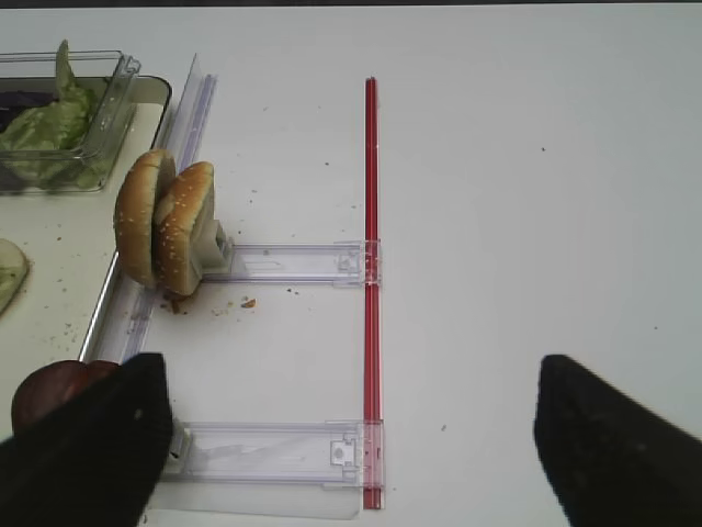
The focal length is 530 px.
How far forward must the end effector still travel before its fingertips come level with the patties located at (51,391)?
133 millimetres
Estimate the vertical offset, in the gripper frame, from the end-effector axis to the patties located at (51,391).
97 millimetres down
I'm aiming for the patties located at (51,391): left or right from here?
left
